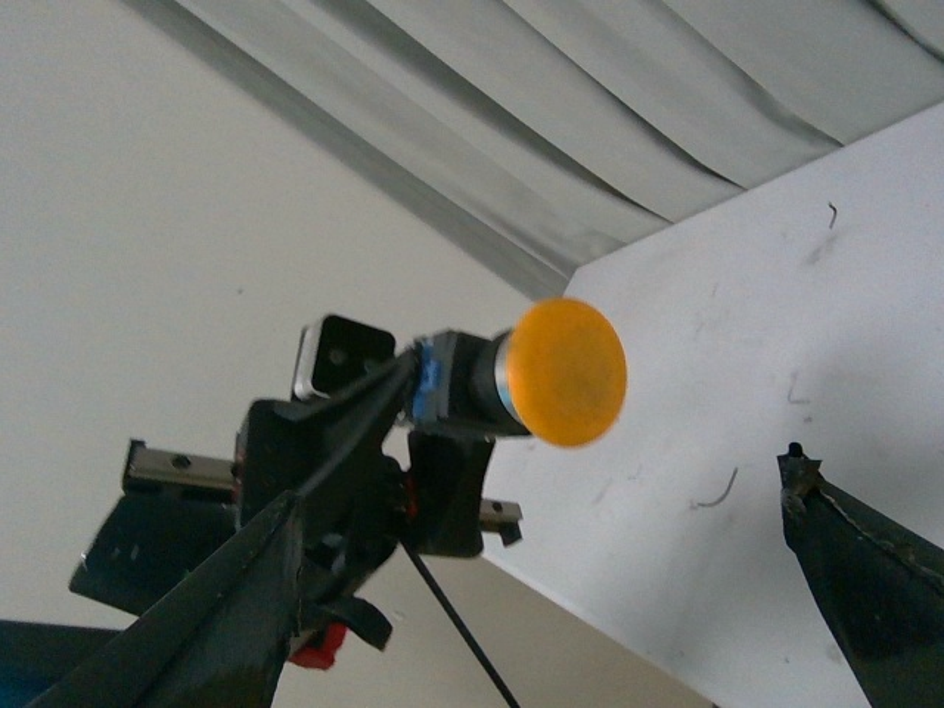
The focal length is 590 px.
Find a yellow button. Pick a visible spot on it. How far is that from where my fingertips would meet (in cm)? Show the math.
Where the fingertips would meet: pixel (519, 492), depth ≈ 10.0 cm
Yellow button: pixel (565, 360), depth ≈ 14.4 cm
Forward = object depth - fingertip depth = 14.4 - 10.0 = 4.4 cm
Right of the fingertips ≈ 1.5 cm
Down from the fingertips ≈ -2.3 cm
Total distance = √(forward² + right² + down²) = √(4.4² + 1.5² + (-2.3)²) = 5.2 cm
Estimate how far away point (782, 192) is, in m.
0.590
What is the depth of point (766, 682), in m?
0.338
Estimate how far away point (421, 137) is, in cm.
81.5
